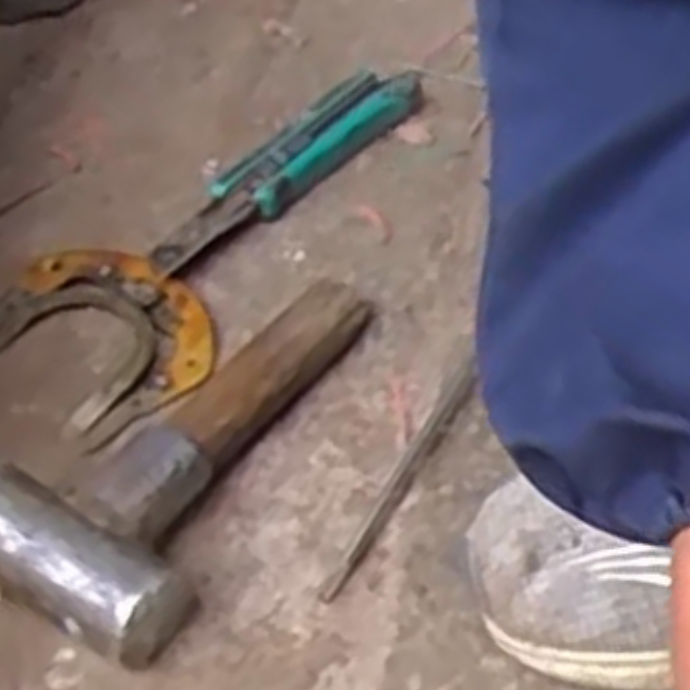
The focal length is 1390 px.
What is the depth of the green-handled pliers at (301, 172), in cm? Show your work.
Opposite edges: (156, 269), (415, 71)
Physical size parallel to the image plane ≈ 16.4 cm
Size in pixels = √((415 - 156)² + (269 - 71)²) = 326 px
Depth = focal length · physical size / size in pixels = 1390 · 16.4 / 326 = 69.9 cm
